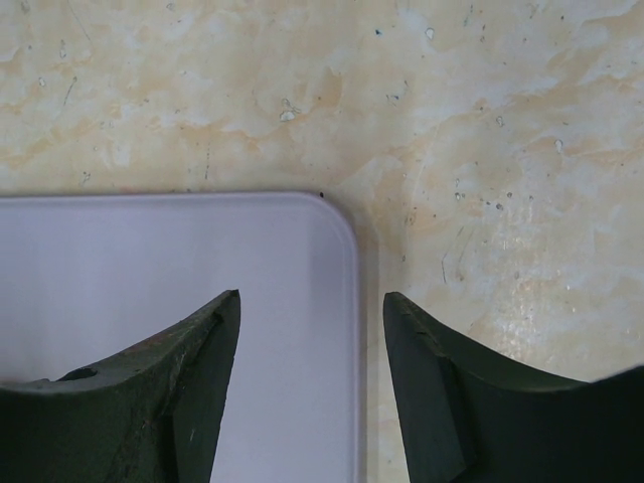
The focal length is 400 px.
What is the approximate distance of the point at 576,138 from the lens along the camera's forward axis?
0.612ft

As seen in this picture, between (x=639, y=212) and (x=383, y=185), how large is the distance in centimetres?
12.1

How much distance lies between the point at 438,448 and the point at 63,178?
0.887 feet

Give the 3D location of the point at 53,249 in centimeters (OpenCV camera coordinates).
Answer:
(-17.7, 0.3, 25.8)

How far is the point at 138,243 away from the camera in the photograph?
0.801ft

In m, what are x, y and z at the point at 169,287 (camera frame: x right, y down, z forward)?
(-0.094, 0.026, 0.242)

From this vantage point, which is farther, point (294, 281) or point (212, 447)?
point (294, 281)

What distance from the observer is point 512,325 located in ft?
0.660

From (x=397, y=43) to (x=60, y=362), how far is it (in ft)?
0.959

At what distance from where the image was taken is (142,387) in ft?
0.219

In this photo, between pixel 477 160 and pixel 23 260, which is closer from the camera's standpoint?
pixel 477 160

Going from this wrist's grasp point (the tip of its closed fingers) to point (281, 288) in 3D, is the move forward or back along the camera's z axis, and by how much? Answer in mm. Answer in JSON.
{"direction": "forward", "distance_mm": 77}

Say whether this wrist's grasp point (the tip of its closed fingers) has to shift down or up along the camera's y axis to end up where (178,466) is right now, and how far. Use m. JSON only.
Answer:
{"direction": "down", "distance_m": 0.027}

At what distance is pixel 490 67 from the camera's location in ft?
0.629

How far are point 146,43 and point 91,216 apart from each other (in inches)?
4.40

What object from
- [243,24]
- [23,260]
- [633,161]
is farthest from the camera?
[23,260]

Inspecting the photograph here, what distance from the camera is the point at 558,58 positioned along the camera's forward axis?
185 mm

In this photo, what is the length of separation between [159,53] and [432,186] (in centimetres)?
17.5

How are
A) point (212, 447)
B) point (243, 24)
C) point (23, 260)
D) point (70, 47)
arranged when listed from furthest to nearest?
1. point (23, 260)
2. point (70, 47)
3. point (243, 24)
4. point (212, 447)

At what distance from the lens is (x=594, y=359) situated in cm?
19.4

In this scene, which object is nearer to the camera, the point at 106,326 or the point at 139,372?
the point at 139,372

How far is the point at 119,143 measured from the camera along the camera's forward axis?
0.793ft

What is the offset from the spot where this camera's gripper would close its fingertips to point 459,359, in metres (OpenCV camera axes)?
(0.033, 0.004, -0.066)

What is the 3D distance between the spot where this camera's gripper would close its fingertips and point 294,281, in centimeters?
7.6

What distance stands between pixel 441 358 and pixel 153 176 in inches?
8.32

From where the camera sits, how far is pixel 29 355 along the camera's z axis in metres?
0.272

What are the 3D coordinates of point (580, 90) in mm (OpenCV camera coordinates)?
(122, -73, 184)
